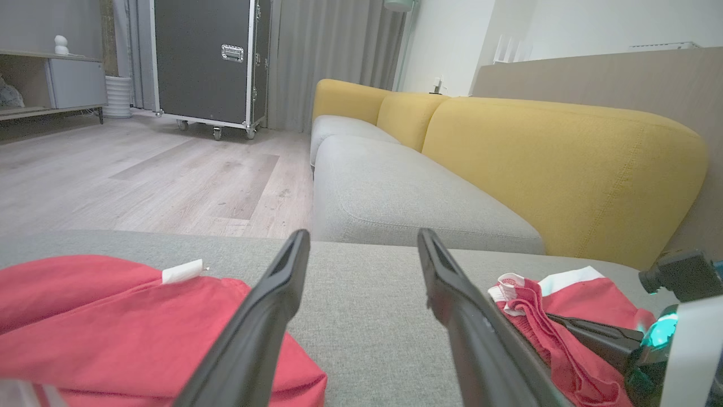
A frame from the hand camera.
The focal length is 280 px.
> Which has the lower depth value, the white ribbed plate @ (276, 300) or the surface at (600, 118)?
I don't see a white ribbed plate.
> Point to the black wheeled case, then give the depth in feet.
(203, 56), 6.7 ft
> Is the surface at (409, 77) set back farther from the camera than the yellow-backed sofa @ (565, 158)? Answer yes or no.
yes
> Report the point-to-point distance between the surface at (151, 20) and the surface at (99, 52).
about 3.3 ft
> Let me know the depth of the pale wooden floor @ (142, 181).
about 4.3 ft
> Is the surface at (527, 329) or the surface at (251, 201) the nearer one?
the surface at (527, 329)
